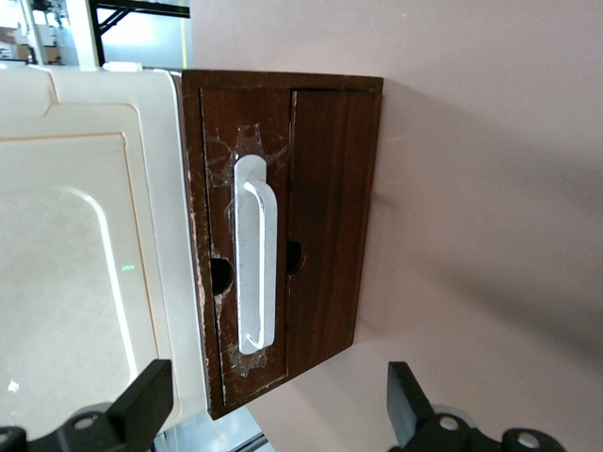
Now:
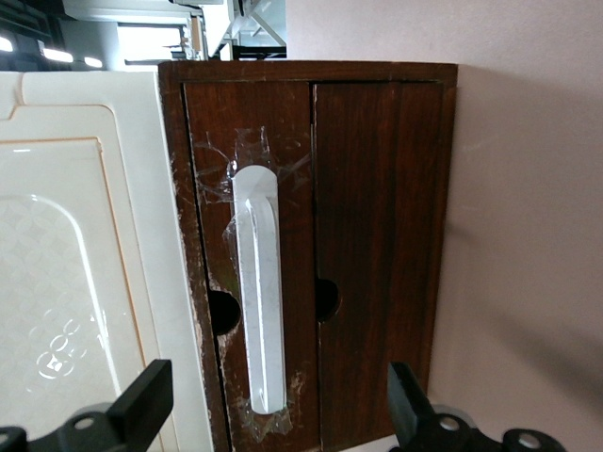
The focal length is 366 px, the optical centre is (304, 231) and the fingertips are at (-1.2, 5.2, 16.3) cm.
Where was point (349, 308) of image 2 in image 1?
[310, 262]
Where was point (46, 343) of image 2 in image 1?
[68, 321]
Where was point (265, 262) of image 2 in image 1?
[268, 231]
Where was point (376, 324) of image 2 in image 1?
[327, 272]
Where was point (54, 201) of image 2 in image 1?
[80, 190]
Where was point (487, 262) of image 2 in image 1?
[405, 219]
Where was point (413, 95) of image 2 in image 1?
[357, 100]
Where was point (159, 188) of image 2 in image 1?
[173, 176]
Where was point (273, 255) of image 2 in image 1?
[274, 225]
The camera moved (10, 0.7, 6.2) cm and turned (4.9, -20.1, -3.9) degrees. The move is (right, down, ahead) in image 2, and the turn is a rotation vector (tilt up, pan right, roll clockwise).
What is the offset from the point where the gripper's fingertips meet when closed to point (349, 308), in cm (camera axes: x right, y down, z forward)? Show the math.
Same point in image 1: (310, 262)
Lens distortion: small
With the camera's turn undone = (310, 262) rotated by (-4.9, 20.1, 3.9) degrees = (442, 302)
Shift in x = 442 - 349 = 93 px
Pixels from centre = 442 - 304 = 138 px
Depth = (focal length * move right - pixels from centre * move ahead) / shift = (366 * 10 - 138 * 6.2) / 93 = (3660 - 855.6) / 93 = 2804.4 / 93 = 30.2 cm
Right of the camera = (x - centre x) * depth / focal length = (349 - 304) * 30.2 / 366 = 3.7 cm
Down from the camera = (y - centre y) * depth / focal length = (308 - 231) * 30.2 / 366 = 6.4 cm
From the fingertips = (right, down, depth) - fingertips = (3.7, 6.4, 30.2) - (-1.2, 5.2, 16.3) = (4.9, 1.2, 13.9) cm
Would closing now pinch that exact spot? no
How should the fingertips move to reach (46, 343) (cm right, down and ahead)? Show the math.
Same point in image 1: (68, 321)
Lens distortion: small
With the camera's turn undone = (68, 321) rotated by (-4.9, 20.1, 3.9) degrees = (213, 329)
Shift in x = 213 - 46 = 167 px
Pixels from centre = 213 - 304 = -91 px
Depth = (focal length * move right - pixels from centre * move ahead) / shift = (366 * 10 - (-91) * 6.2) / 167 = (3660 - (-564.2)) / 167 = 4224.2 / 167 = 25.3 cm
Right of the camera ≈ -18.0 cm
Down from the camera ≈ 7.8 cm
From the fingertips = (right, down, depth) - fingertips = (-18.0, 7.8, 25.3) - (-1.2, 5.2, 16.3) = (-16.8, 2.6, 9.0) cm
Would closing now pinch that exact spot? no
